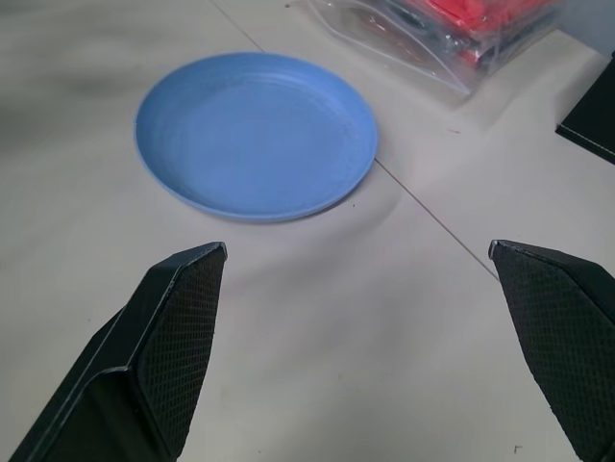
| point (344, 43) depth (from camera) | 44.4 cm. |
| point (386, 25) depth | 43.1 cm. |
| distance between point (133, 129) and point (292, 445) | 27.9 cm. |
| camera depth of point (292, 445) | 20.5 cm. |
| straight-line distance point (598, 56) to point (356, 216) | 48.7 cm. |
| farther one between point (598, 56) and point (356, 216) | Point (598, 56). |
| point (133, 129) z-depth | 32.8 cm. |
